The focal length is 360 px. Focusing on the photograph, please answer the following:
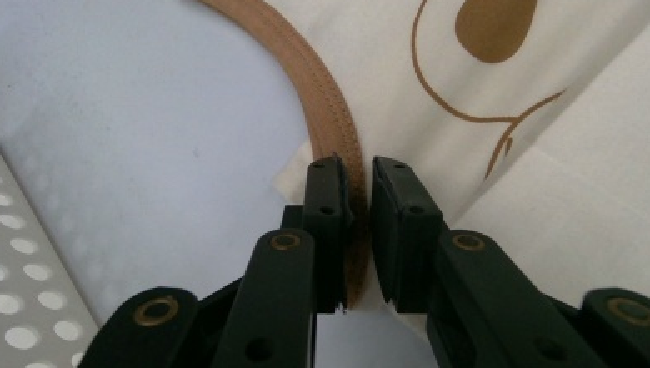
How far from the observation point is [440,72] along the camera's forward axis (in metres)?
0.109

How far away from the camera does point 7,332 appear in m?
0.113

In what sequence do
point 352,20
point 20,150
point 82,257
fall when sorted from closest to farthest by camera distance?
1. point 352,20
2. point 82,257
3. point 20,150

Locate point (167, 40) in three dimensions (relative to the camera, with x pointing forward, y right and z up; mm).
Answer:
(156, -67, 61)

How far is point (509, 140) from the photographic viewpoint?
0.100m

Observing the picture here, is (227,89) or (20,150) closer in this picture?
(227,89)

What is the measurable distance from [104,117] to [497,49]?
0.160 metres

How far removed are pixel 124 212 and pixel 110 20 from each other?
93mm

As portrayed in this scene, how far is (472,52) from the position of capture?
0.106m

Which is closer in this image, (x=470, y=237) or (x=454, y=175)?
(x=470, y=237)

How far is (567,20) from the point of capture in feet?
0.323

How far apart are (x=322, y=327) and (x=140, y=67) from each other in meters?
0.133

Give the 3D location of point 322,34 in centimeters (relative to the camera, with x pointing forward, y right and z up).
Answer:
(12.9, -0.1, 5.3)

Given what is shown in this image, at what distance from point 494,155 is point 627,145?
3.1 cm

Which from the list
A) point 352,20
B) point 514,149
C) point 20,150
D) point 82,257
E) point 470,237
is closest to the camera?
point 470,237

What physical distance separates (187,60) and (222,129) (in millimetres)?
37

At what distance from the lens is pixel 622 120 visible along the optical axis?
91mm

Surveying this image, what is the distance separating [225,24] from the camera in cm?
14.6

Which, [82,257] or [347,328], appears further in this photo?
[82,257]

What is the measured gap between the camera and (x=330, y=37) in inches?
5.03

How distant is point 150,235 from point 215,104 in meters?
0.057

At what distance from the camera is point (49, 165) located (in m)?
0.171

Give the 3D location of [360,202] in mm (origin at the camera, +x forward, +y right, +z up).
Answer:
(106, 10, -5)
